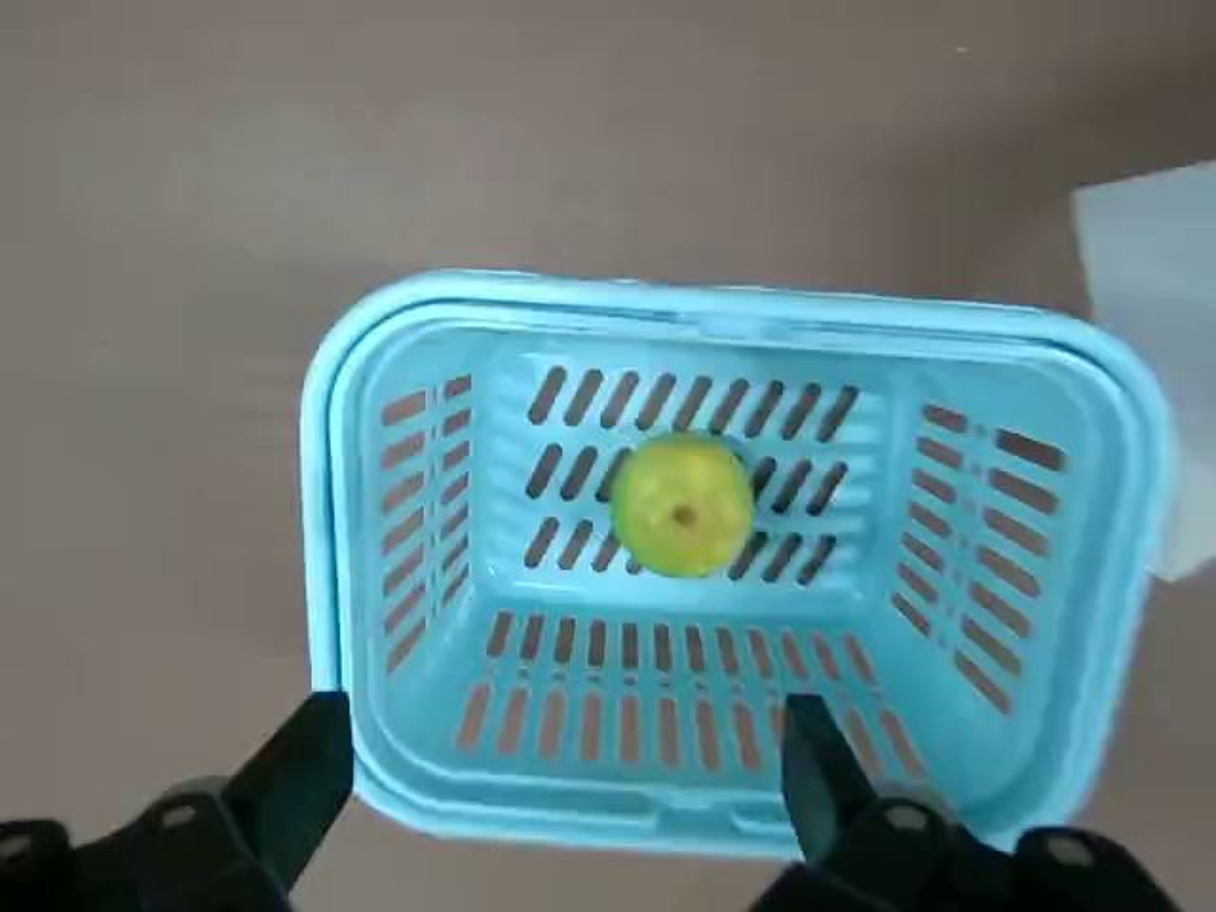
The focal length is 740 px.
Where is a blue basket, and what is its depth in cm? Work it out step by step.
Position in the image: (740, 299)
Edge pixels: (303, 542), (1143, 600)
Size in the image = sqrt((1143 - 303)^2 + (600 - 542)^2) = 842 px
Physical size: about 32.3 cm
Distance = focal length * physical size / size in the image = 740 * 32.3 / 842 = 28.4 cm
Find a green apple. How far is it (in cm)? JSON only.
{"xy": [684, 504], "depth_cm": 39.1}
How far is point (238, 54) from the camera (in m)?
0.41
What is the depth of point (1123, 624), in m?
0.28
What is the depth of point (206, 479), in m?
0.47
